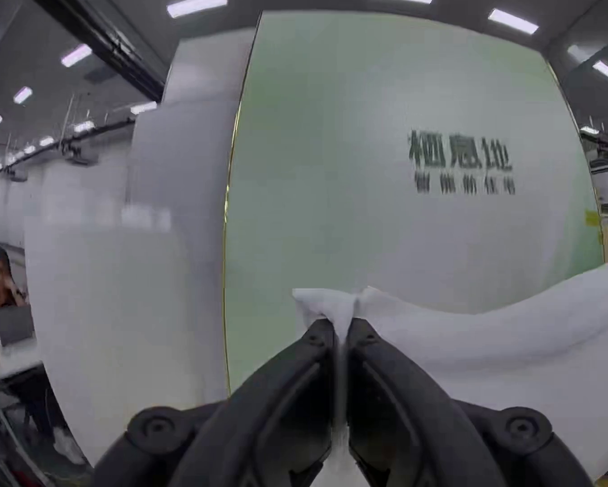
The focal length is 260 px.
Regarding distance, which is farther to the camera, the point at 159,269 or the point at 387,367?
the point at 159,269

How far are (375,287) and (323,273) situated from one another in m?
0.111

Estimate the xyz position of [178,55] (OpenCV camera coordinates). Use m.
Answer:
(-0.517, -0.697, 0.739)

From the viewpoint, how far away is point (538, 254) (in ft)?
1.550

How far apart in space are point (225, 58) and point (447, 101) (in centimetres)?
74.3

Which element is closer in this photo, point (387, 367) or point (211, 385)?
point (387, 367)

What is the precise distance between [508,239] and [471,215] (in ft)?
0.411

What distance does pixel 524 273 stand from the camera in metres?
0.472

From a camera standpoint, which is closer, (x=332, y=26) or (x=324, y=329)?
(x=324, y=329)

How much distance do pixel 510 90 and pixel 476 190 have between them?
429 millimetres

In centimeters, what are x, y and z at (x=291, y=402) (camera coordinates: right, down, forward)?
(-0.5, 4.7, 6.7)

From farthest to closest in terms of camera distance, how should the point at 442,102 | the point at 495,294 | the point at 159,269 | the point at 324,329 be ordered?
1. the point at 442,102
2. the point at 495,294
3. the point at 159,269
4. the point at 324,329

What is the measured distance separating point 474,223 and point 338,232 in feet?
1.061

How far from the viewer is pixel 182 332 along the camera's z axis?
1.516ft

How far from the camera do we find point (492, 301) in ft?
1.563

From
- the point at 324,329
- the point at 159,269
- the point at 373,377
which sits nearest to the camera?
the point at 373,377

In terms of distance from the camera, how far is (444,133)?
53.1 centimetres

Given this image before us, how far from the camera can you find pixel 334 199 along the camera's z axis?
0.534 m

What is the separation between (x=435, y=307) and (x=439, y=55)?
0.730m

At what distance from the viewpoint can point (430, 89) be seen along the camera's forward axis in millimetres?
546

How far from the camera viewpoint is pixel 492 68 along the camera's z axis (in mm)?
537

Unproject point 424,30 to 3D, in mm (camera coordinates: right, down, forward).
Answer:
(374, -697, 569)

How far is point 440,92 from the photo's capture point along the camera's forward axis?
54.3 centimetres
